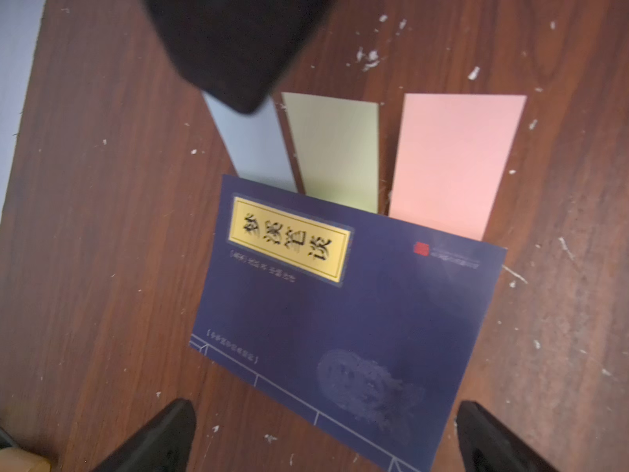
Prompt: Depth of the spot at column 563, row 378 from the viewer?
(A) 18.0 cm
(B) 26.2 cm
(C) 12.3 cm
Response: (C) 12.3 cm

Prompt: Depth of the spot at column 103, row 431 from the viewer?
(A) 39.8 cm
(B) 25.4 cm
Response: (B) 25.4 cm

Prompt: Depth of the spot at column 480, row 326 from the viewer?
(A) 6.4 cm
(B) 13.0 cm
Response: (B) 13.0 cm

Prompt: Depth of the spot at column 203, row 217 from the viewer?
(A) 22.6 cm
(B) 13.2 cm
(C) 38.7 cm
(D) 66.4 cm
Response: (A) 22.6 cm

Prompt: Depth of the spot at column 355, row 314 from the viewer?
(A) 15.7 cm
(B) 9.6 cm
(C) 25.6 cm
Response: (A) 15.7 cm

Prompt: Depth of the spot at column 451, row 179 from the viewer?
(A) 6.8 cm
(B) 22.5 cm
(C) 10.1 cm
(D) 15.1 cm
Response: (D) 15.1 cm

